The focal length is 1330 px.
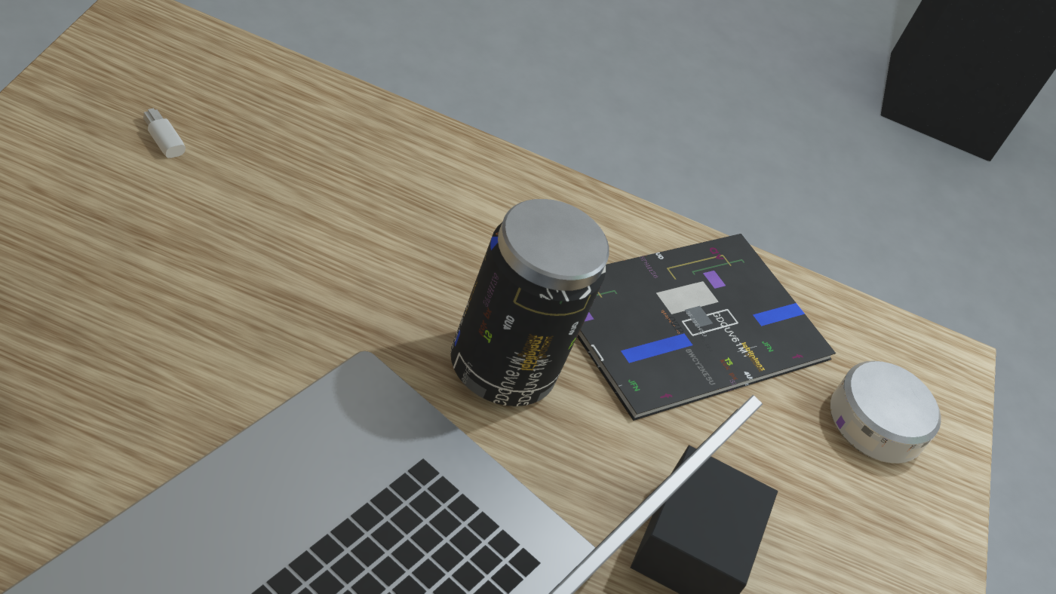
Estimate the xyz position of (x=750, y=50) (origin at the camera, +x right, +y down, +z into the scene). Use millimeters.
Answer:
(430, -476, 2575)

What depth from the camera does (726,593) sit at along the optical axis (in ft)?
3.007

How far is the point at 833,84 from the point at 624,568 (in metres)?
1.822

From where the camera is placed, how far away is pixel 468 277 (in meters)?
1.089

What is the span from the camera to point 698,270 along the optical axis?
3.802 ft

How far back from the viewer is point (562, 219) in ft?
3.099

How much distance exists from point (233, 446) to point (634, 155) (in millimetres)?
1444

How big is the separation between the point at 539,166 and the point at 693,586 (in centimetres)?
44.0

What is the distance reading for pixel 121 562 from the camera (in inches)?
32.37

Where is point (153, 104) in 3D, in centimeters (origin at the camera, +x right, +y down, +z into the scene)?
(-31.5, -16.2, 112.2)

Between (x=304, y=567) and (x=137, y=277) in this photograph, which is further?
(x=137, y=277)

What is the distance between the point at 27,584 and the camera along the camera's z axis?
796 millimetres

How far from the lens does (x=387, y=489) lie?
0.912 m

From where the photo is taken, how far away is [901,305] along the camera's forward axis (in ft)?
7.164

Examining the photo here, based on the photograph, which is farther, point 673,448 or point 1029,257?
point 1029,257

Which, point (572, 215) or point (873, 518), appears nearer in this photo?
point (572, 215)

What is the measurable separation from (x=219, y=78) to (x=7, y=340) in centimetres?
34.3
